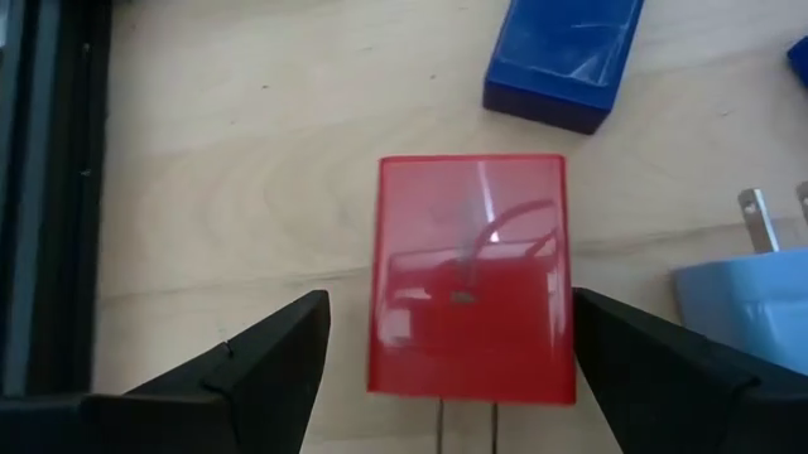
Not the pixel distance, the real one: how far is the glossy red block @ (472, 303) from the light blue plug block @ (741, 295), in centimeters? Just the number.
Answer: 6.1
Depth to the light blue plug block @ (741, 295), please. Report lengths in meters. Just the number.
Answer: 0.093
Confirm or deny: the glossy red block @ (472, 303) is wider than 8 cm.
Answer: no
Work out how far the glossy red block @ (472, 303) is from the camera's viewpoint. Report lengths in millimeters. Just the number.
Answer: 104
